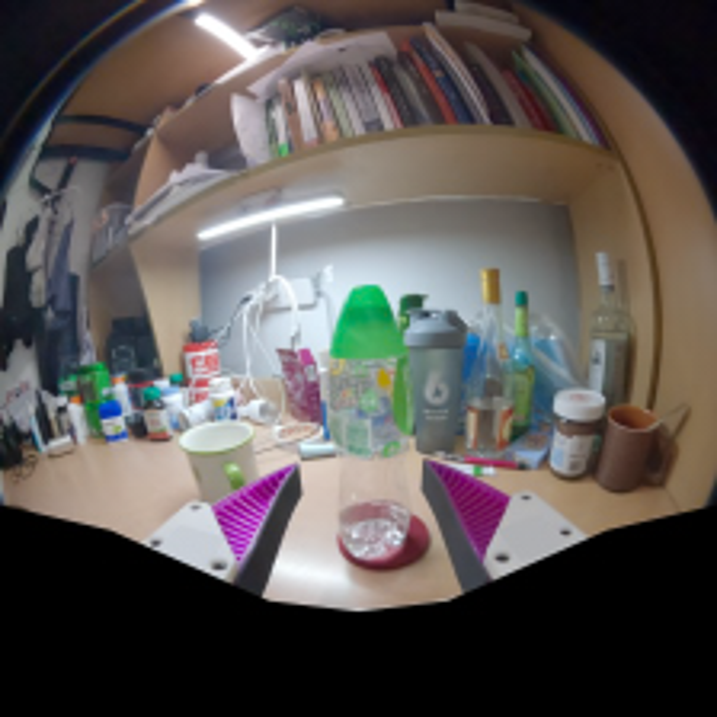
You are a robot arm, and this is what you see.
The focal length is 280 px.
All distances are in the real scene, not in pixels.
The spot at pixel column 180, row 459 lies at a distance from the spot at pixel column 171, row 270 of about forty-nine centimetres.
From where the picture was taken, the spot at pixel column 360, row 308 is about nineteen centimetres away.
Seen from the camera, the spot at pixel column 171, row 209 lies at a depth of thirty-eight centimetres.
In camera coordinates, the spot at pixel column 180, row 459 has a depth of thirty-nine centimetres.
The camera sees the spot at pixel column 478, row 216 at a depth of fifty-seven centimetres.
